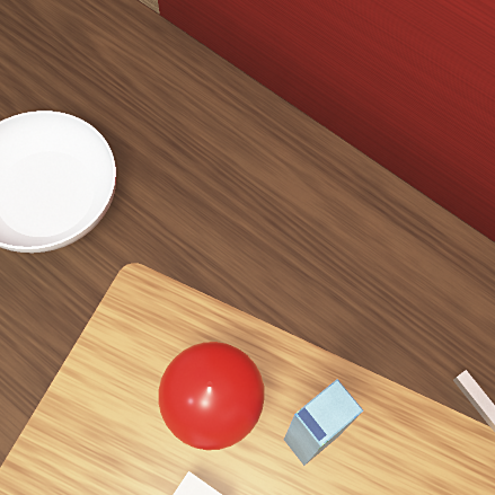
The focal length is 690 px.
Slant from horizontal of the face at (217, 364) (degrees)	23
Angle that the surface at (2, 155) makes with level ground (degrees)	36
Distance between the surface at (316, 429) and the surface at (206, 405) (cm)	7.5
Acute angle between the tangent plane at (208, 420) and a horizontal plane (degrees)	37
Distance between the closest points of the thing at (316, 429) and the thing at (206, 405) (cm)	1.9
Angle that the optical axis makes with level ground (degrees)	67
